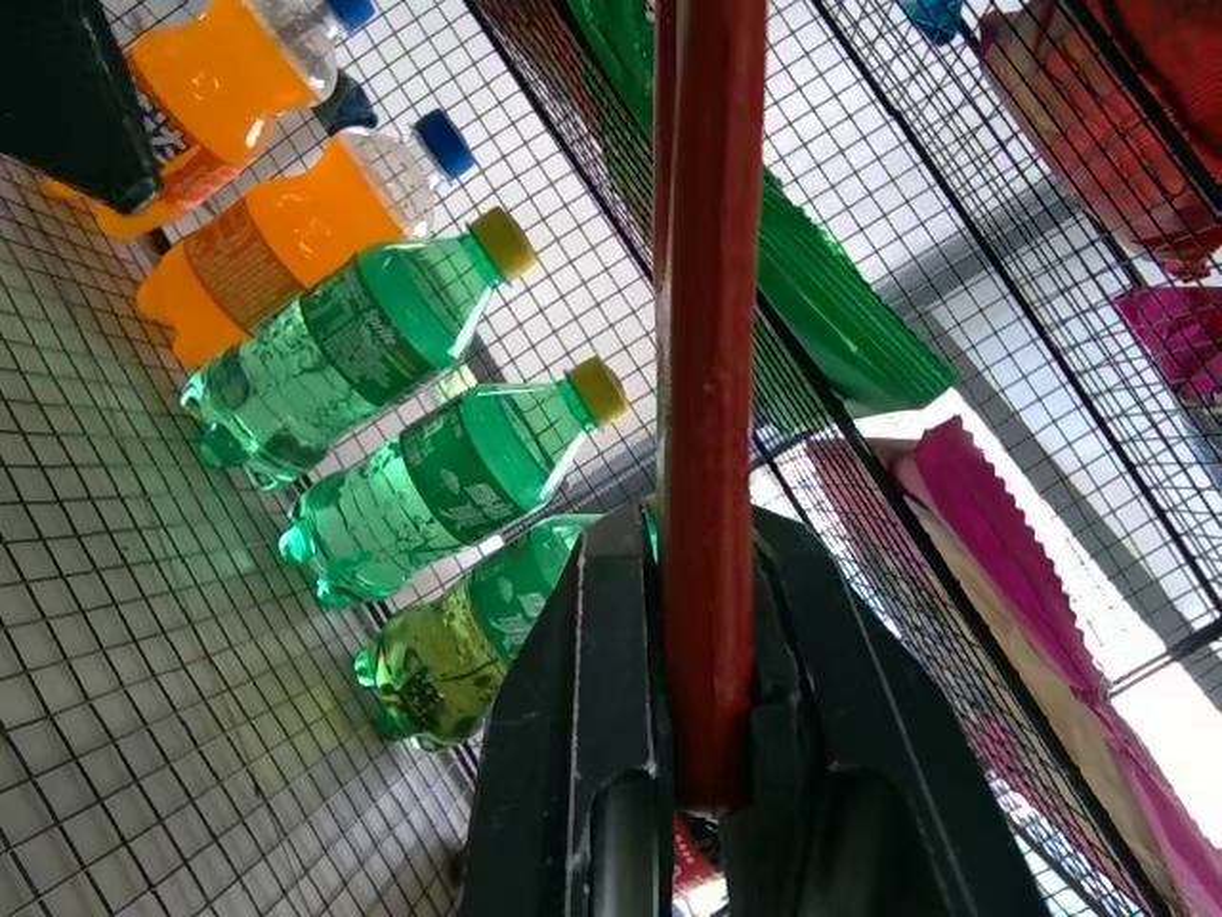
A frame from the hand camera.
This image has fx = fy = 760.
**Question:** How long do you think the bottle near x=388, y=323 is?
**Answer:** close to 6.2 in

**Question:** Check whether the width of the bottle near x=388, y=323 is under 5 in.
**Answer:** yes

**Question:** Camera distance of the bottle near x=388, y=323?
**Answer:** 11.4 in.

